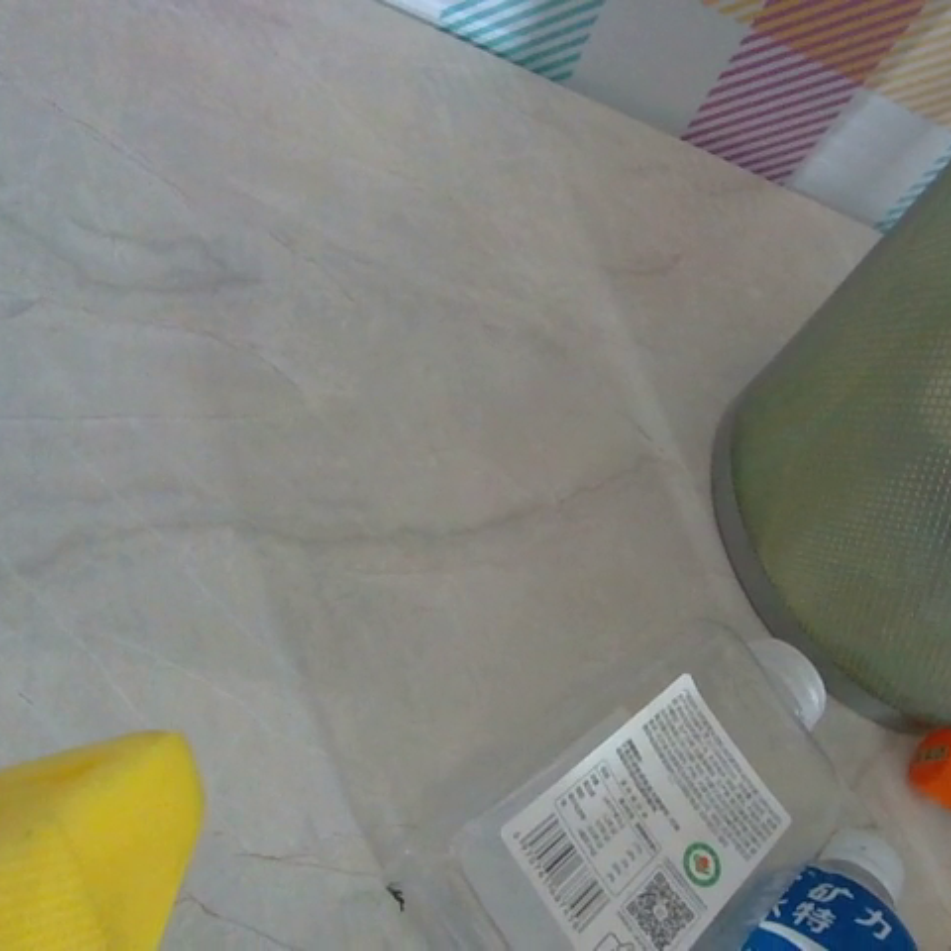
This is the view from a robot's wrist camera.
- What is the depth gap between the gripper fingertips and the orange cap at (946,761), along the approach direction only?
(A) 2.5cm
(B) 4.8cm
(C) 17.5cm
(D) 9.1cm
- C
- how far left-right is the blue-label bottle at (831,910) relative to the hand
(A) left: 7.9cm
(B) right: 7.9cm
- B
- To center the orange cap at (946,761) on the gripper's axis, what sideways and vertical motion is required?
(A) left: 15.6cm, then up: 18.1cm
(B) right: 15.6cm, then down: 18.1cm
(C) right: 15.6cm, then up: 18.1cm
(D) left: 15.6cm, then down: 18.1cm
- B
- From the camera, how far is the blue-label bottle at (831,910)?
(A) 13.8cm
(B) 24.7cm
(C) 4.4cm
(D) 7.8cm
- B
